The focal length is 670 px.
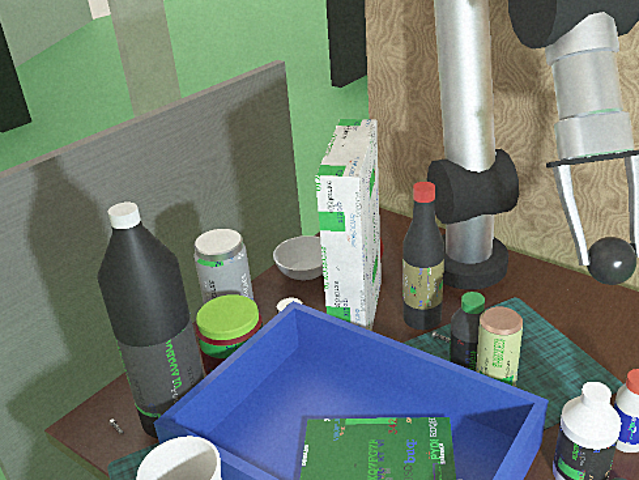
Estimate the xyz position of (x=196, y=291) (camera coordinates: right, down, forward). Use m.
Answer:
(-0.233, 0.098, 1.328)

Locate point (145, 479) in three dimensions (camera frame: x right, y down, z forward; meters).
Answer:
(-0.174, 0.242, 0.707)

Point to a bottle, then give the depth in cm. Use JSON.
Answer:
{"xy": [422, 262], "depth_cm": 94.6}

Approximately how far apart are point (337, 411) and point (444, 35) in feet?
1.793

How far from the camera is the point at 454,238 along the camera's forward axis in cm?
107.9

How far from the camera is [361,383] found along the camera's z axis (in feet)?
3.028

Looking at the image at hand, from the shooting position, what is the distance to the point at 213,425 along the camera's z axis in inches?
34.60

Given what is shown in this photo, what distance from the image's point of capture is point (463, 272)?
107.1 centimetres

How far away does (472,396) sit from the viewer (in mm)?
830

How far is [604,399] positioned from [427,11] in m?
0.711

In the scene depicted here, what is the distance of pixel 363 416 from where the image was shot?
2.866ft

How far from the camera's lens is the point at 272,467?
821 mm

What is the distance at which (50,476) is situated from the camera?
1.186m

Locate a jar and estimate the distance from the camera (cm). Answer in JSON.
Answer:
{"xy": [225, 327], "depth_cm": 90.8}

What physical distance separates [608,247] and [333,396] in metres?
0.409
